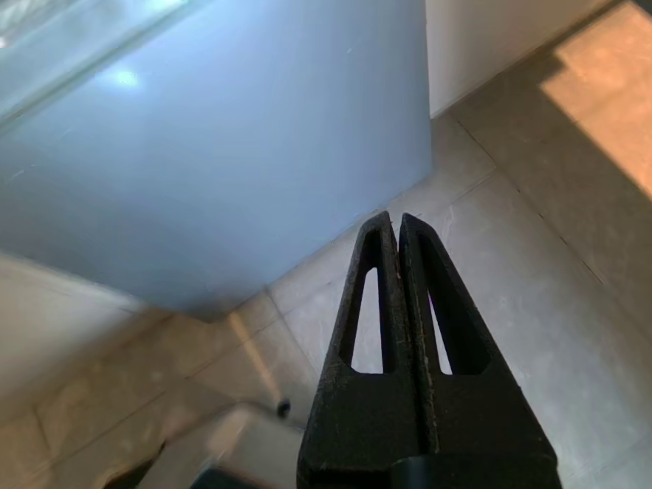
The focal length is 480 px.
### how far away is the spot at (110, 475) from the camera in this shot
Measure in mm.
1073 mm from the camera.

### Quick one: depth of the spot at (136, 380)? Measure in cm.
Depth: 112.1 cm.

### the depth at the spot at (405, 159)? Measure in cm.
I'd say 94.7 cm.

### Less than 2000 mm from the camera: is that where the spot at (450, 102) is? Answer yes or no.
Yes.

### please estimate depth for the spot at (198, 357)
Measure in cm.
About 110.1 cm from the camera.

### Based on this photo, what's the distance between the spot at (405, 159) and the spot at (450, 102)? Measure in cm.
~18.9 cm

